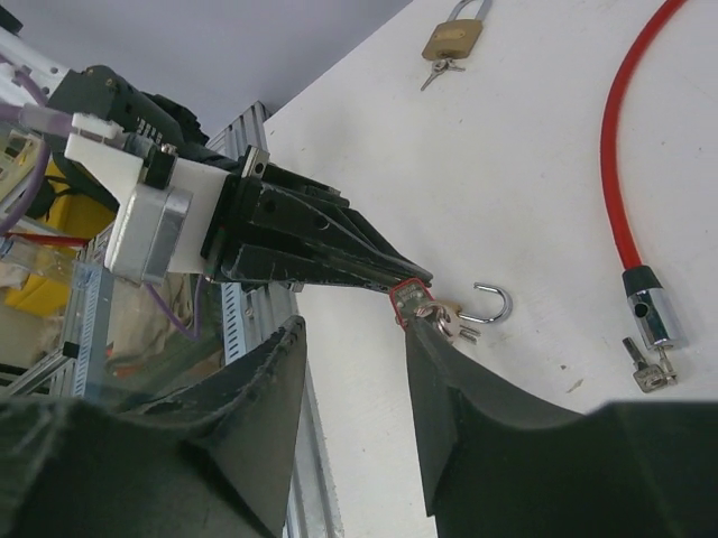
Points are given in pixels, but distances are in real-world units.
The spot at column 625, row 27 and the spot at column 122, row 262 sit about 20.0 inches from each other.
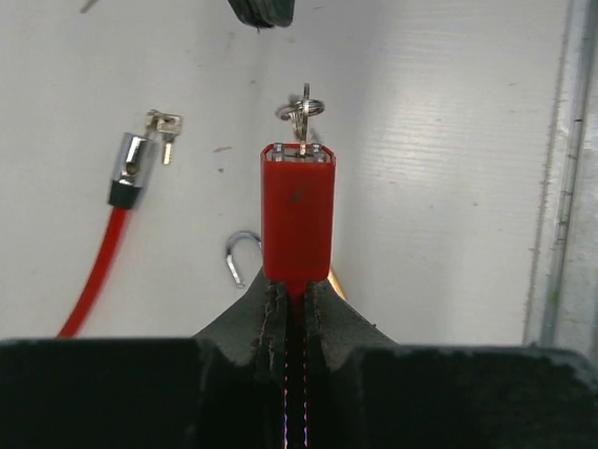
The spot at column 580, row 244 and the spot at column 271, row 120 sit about 9.2 inches from each other.
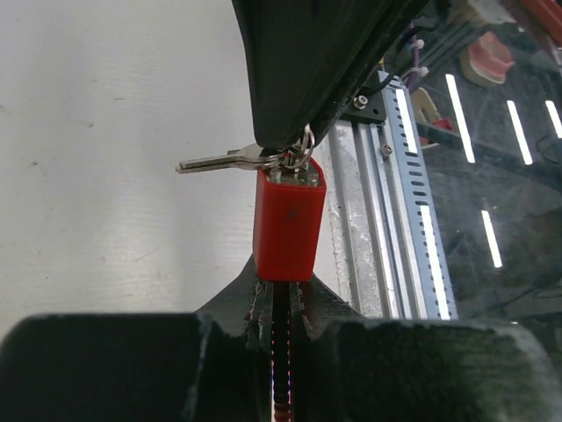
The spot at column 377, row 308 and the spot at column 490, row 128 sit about 12.3 inches from each other.
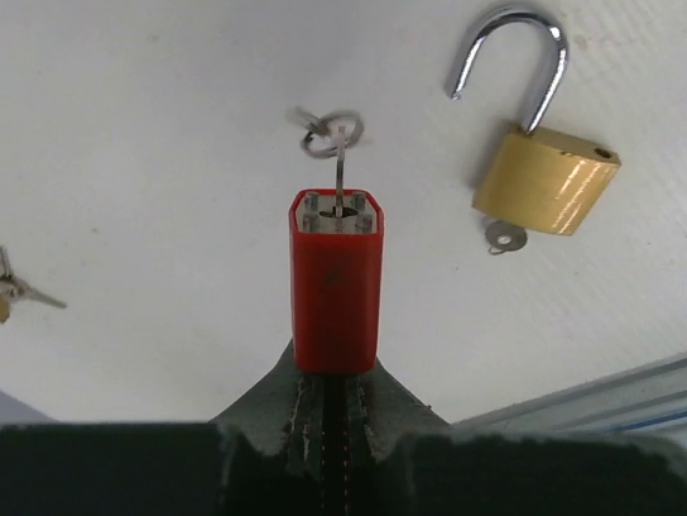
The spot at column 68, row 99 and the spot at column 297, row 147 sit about 4.5 inches from each other.
